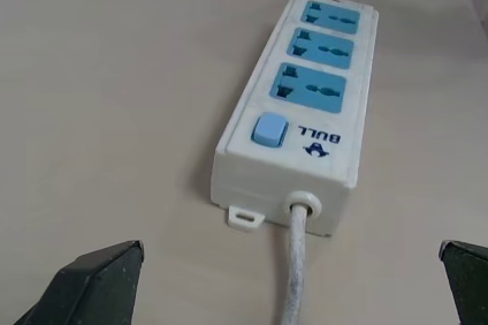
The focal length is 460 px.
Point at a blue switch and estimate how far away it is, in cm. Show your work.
Pixel: (272, 127)
Opposite edges: (255, 125), (285, 134)
Size in pixels = sqrt((285 - 255)**2 + (134 - 125)**2) = 31 px
Real size ~ 1.2 cm
Depth = focal length * real size / size in pixels = 460 * 1.2 / 31 = 17.8 cm
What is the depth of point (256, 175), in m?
0.176
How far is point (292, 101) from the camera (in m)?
0.197
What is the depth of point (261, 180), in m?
0.177
